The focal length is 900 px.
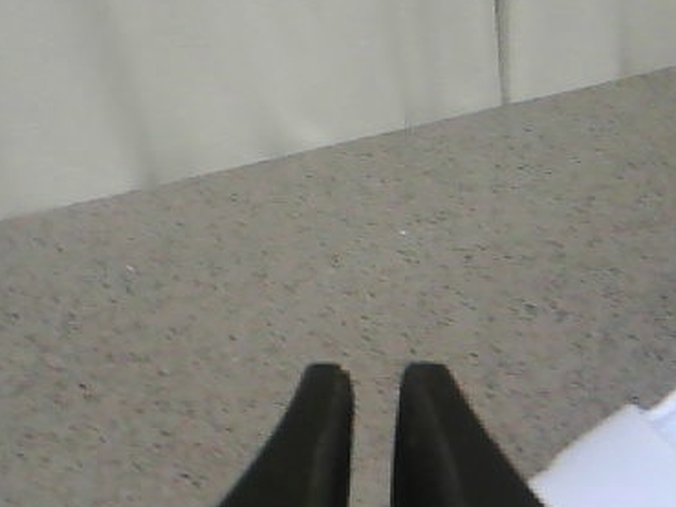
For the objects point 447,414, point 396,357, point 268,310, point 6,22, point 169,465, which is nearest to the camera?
point 447,414

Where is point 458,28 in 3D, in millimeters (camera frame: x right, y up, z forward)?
(81, 151, 593)

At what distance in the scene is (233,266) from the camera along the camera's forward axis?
516 millimetres

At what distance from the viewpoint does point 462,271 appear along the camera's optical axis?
0.490 metres

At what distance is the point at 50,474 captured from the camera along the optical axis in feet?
1.342

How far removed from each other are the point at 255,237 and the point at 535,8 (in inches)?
9.81

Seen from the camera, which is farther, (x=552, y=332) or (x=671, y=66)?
(x=671, y=66)

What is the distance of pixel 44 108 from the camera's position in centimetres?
54.9

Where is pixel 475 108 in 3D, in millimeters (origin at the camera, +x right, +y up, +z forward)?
(98, 103, 633)

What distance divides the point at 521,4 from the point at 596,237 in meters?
0.184

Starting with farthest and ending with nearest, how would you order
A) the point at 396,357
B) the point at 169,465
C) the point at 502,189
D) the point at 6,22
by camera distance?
the point at 502,189 → the point at 6,22 → the point at 396,357 → the point at 169,465

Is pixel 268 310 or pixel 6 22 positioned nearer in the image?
pixel 268 310

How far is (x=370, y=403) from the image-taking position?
0.420 m

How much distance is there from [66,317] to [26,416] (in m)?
0.069

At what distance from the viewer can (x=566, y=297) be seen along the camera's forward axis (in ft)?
1.525

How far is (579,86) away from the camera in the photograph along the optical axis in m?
0.649

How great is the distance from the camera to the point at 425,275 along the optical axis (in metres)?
0.492

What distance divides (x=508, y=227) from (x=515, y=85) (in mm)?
155

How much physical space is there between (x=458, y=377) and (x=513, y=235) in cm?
11.8

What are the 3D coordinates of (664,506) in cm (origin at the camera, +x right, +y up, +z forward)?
(10.4, -8.0, 29.3)

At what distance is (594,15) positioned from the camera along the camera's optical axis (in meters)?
0.619

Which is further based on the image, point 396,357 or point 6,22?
point 6,22

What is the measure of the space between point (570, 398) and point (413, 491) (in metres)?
0.333
